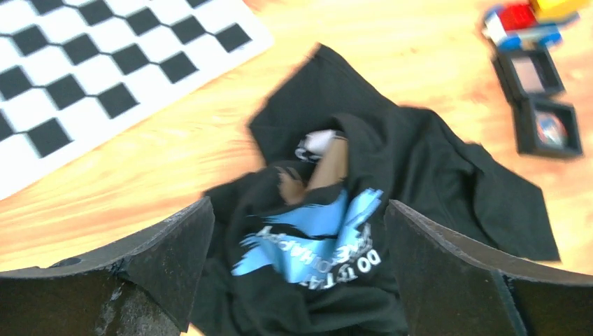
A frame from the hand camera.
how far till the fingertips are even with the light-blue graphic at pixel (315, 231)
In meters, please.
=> 0.043 meters
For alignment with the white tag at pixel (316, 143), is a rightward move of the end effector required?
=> Yes
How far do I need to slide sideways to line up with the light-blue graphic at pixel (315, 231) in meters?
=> 0.012 meters to the right
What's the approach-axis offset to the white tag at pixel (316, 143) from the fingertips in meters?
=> 0.110 meters
